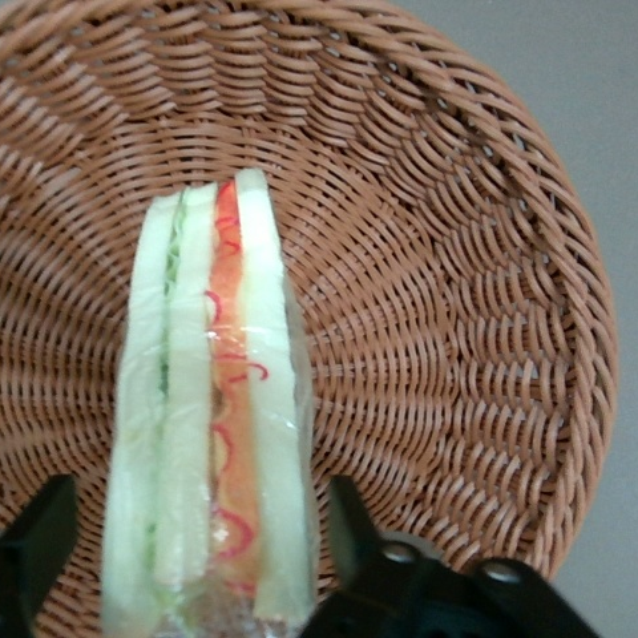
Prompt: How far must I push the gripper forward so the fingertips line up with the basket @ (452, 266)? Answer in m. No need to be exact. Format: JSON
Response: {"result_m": 0.06}

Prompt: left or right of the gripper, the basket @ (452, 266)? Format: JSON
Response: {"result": "right"}

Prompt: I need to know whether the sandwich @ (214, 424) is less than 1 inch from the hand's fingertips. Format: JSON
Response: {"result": false}

